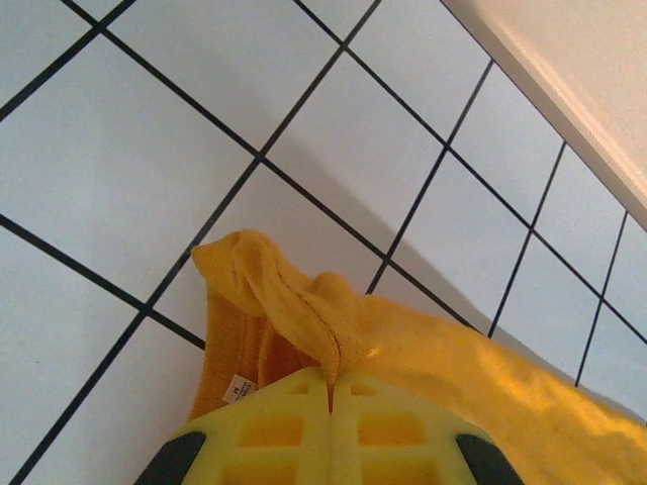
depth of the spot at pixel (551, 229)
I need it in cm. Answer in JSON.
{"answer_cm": 32.5}

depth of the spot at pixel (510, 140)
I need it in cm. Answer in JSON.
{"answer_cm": 31.7}

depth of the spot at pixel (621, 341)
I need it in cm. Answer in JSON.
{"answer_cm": 34.6}

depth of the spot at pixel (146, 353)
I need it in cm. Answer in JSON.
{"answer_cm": 18.7}

